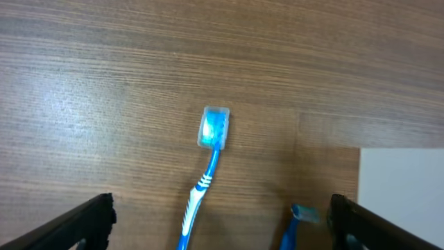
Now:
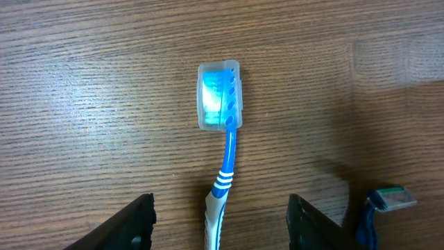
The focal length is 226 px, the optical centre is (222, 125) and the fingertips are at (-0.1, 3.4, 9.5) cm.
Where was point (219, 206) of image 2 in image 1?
[198, 198]
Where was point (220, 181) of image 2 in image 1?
[202, 181]
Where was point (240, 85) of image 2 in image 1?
[227, 124]
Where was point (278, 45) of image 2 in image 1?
[254, 105]
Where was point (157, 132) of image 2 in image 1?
[168, 142]
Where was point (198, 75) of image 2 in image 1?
[204, 112]
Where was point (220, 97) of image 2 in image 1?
[214, 128]
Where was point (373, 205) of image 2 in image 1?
[296, 219]
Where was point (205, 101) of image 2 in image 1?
[204, 129]
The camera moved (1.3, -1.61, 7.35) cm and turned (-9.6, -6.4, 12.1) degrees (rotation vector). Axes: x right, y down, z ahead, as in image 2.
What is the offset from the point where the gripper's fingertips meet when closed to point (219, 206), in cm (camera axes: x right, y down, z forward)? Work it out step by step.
Match in image 1: (198, 198)
Lens distortion: small
With the camera's turn undone = (198, 198) rotated by (9.6, 6.4, -12.1) degrees = (235, 159)
Disparity in y = 159 - 206 = -47 px
Pixels from centre = 159 - 125 = 34 px
Depth = (focal length × move down - pixels from centre × move ahead) / disparity = (226 × (-1.61) - 34 × 7.35) / (-47) = (-363.86 - 249.9) / (-47) = -613.76 / (-47) = 13.1 cm
Right of the camera = (x - centre x) × depth / focal length = (219 - 222) × 13.1 / 226 = -0.2 cm
Down from the camera = (y - centre y) × depth / focal length = (206 - 125) × 13.1 / 226 = 4.7 cm
From the fingertips = (right, down, depth) - fingertips = (-0.2, 4.7, 13.1) - (-0.1, 3.4, 9.5) = (-0.1, 1.3, 3.6) cm
Between the fingers? no
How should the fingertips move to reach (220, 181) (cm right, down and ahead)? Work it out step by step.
Match in image 1: (202, 181)
Lens distortion: small
With the camera's turn undone = (202, 181) rotated by (9.6, 6.4, -12.1) degrees = (235, 142)
Disparity in y = 142 - 181 = -39 px
Pixels from centre = 142 - 125 = 17 px
Depth = (focal length × move down - pixels from centre × move ahead) / disparity = (226 × (-1.61) - 17 × 7.35) / (-39) = (-363.86 - 124.95) / (-39) = -488.81 / (-39) = 12.5 cm
Right of the camera = (x - centre x) × depth / focal length = (220 - 222) × 12.5 / 226 = -0.1 cm
Down from the camera = (y - centre y) × depth / focal length = (181 - 125) × 12.5 / 226 = 3.1 cm
From the fingertips = (right, down, depth) - fingertips = (-0.1, 3.1, 12.5) - (-0.1, 3.4, 9.5) = (0.0, -0.3, 3.0) cm
Between the fingers? no
